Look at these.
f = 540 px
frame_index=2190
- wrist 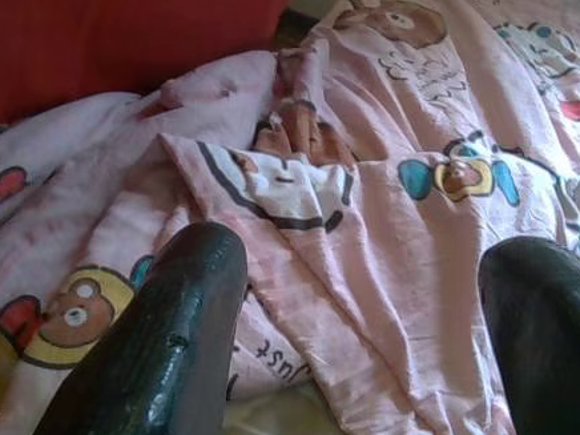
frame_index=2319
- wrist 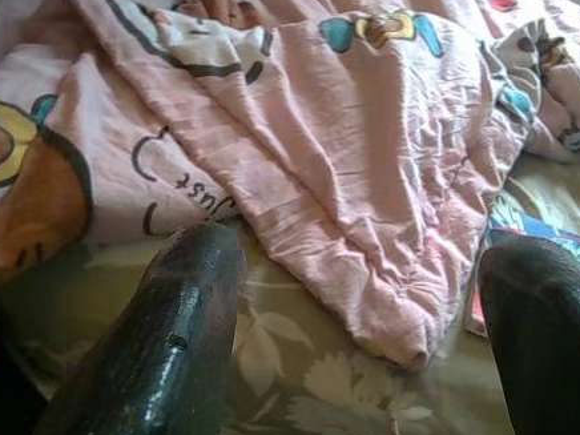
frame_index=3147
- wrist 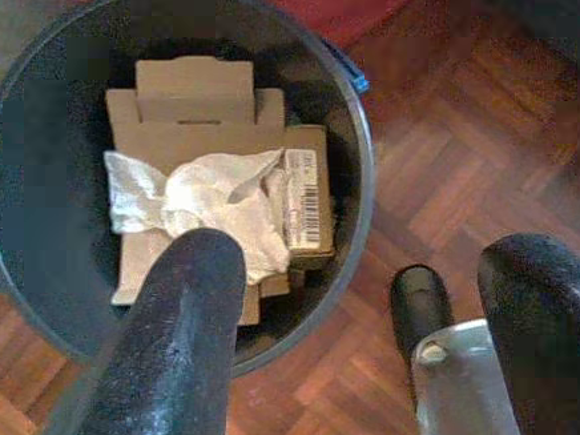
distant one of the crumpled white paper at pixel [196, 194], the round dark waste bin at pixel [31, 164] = crumpled white paper
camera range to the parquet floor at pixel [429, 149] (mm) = 655
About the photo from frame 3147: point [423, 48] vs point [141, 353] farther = point [423, 48]
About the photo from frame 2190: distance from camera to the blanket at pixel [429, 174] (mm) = 528
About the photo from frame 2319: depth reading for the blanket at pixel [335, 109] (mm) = 469
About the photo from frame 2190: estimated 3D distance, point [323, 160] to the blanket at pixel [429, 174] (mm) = 127
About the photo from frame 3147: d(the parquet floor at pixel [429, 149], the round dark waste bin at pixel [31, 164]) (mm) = 434
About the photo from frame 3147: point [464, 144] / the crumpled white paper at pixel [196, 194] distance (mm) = 336
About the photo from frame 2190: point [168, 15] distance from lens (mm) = 540
